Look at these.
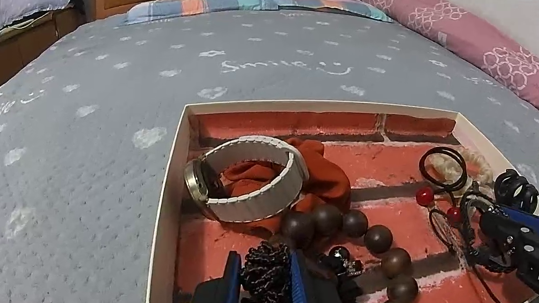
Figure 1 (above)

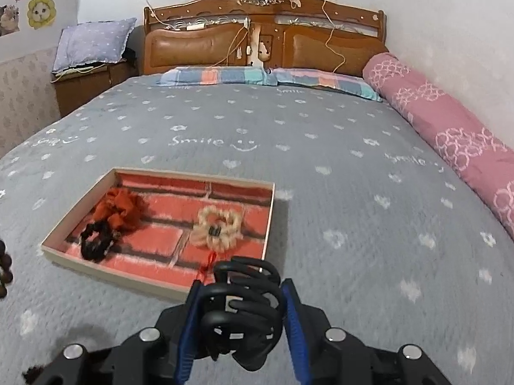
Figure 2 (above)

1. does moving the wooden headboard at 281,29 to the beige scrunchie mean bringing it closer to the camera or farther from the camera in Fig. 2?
Closer.
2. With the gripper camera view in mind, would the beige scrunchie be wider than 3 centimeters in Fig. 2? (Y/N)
Y.
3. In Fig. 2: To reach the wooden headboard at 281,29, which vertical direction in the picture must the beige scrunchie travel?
Up.
